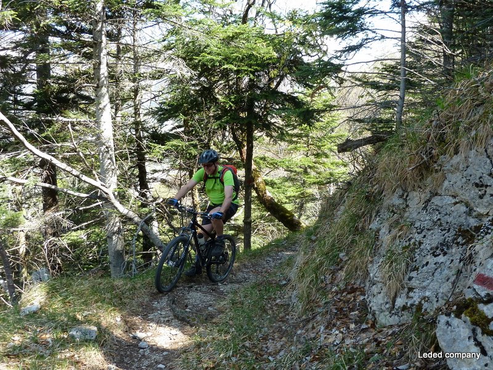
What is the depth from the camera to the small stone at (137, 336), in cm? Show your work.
Edges: (131, 334), (146, 337)
Actual size parallel to the image plane ≈ 23.3 cm
Size in the image = sqrt((146 - 131)^2 + (337 - 334)^2) = 15 px
Focal length ≈ 340 px
Depth = focal length * actual size / size in the image = 340 * 23.3 / 15 = 528.1 cm
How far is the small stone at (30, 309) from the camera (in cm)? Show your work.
Edges: (20, 312), (40, 306)
Actual size parallel to the image plane ≈ 30.1 cm
Size in the image = sqrt((40 - 20)^2 + (312 - 306)^2) = 21 px
Depth = focal length * actual size / size in the image = 340 * 30.1 / 21 = 487.3 cm
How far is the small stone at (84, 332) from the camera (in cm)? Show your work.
Edges: (68, 332), (97, 333)
Actual size parallel to the image plane ≈ 38.4 cm
Size in the image = sqrt((97 - 68)^2 + (333 - 332)^2) = 29 px
Depth = focal length * actual size / size in the image = 340 * 38.4 / 29 = 450.2 cm
